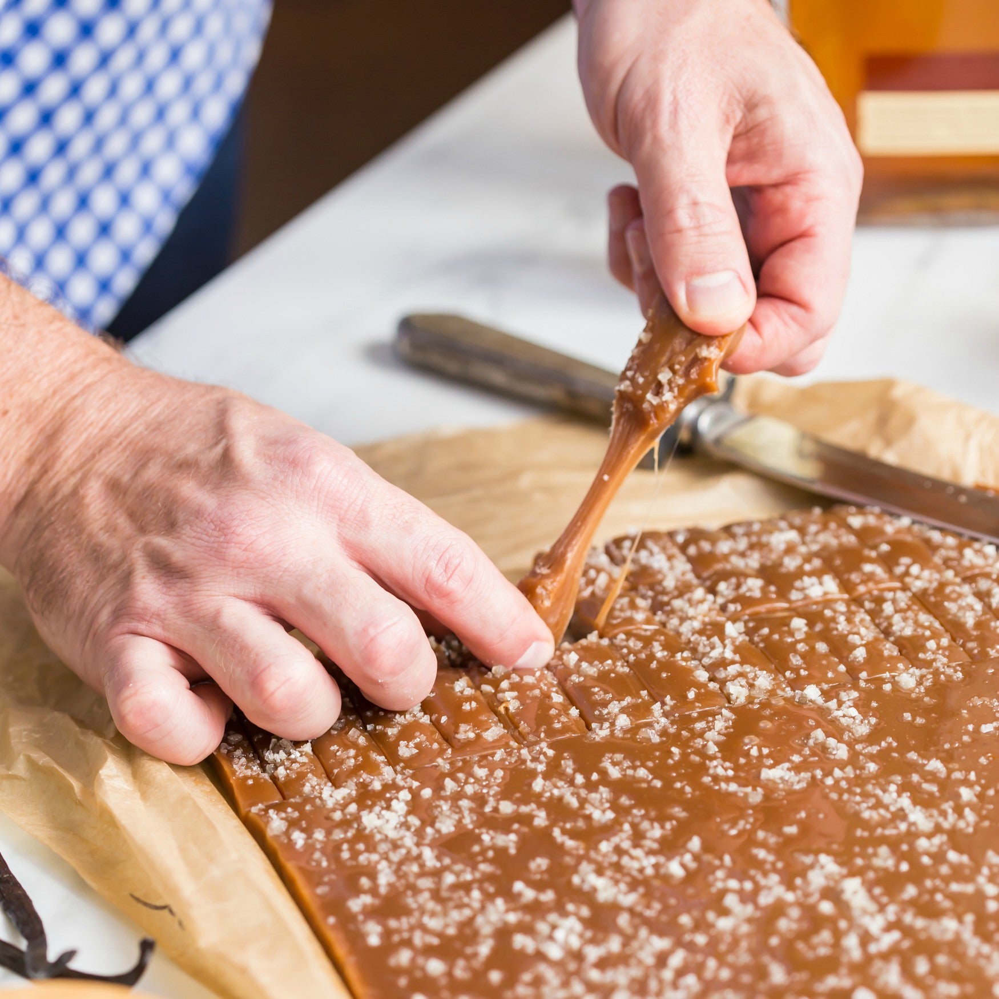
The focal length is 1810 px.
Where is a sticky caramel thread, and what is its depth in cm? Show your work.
Location: (633, 432)
Endpoints: (540, 615), (691, 331)
Size in the image = √((691 − 540)² + (615 − 331)²) = 322 px
Actual size ≈ 8.4 cm
Distance from the camera = focal length × actual size / size in the image = 1810 × 8.4 / 322 = 47.2 cm
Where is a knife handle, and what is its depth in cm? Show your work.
Location: (506, 363)
Endpoints: (398, 330), (613, 398)
Size in the image = √((613 − 398)² + (398 − 330)²) = 225 px
Actual size ≈ 7.6 cm
Distance from the camera = focal length × actual size / size in the image = 1810 × 7.6 / 225 = 61.1 cm
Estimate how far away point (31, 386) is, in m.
0.479
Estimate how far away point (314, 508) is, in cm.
44.2
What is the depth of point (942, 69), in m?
0.639
